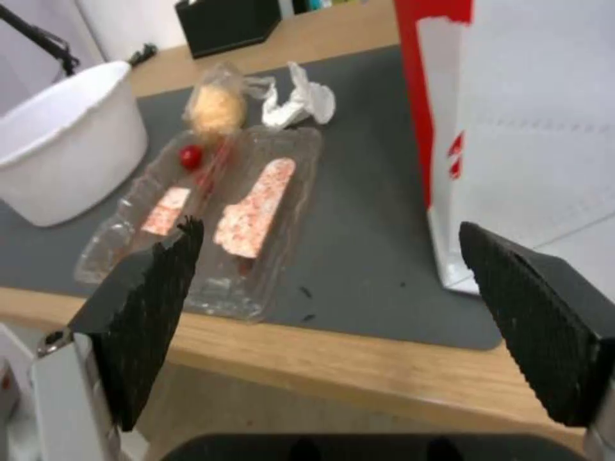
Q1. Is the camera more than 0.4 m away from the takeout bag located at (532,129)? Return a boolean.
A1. False

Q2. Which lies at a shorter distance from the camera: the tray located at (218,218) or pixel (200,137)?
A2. The tray located at (218,218) is closer.

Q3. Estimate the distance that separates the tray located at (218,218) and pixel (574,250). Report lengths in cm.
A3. Roughly 30.3 cm.

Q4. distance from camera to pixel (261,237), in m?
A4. The camera is 0.302 m from pixel (261,237).

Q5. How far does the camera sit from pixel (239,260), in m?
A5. I'd estimate 0.312 m.

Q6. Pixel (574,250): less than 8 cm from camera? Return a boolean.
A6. False

